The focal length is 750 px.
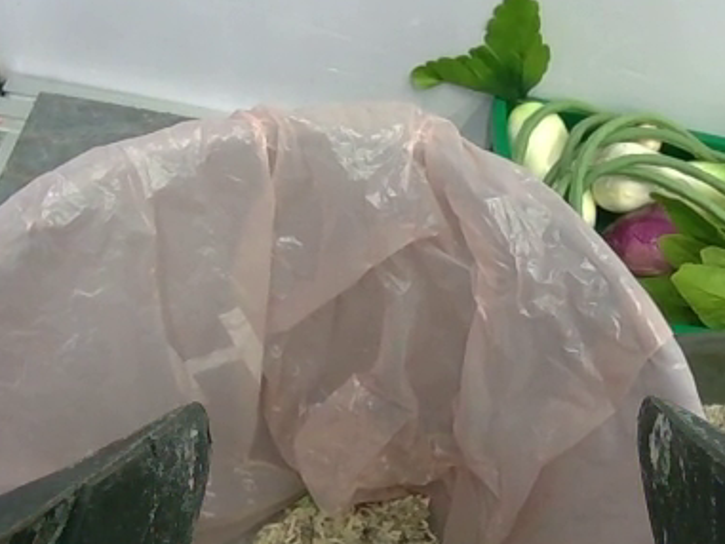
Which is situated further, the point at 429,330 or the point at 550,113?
the point at 550,113

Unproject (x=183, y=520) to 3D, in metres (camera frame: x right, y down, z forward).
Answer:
(-0.033, 0.046, 0.137)

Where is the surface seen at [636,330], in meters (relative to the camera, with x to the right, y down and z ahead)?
(0.099, 0.021, 0.262)

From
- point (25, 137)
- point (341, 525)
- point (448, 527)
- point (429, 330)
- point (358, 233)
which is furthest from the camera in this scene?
point (25, 137)

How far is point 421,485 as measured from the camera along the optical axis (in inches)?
16.69

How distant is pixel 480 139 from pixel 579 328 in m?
0.462

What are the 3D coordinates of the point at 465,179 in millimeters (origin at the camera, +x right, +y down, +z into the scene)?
(39, -35, 286)

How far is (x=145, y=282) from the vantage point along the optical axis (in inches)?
11.25

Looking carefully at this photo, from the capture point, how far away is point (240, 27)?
64.9 cm

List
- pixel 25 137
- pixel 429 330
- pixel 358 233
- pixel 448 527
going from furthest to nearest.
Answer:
1. pixel 25 137
2. pixel 448 527
3. pixel 429 330
4. pixel 358 233

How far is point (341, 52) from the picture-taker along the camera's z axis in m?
0.658

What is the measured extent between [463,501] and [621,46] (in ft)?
1.434

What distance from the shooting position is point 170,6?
63.9 cm

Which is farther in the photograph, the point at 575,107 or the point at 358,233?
the point at 575,107

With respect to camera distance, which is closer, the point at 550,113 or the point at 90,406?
the point at 90,406

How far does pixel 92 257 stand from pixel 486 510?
0.698 ft

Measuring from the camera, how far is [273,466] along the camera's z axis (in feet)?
1.368

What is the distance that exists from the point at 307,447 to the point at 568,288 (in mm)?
184

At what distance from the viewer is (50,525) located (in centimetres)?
9.1

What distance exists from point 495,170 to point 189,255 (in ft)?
0.400

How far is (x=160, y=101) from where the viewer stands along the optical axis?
27.26 inches

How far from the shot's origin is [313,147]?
11.29 inches

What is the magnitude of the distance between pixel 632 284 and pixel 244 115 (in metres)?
0.157
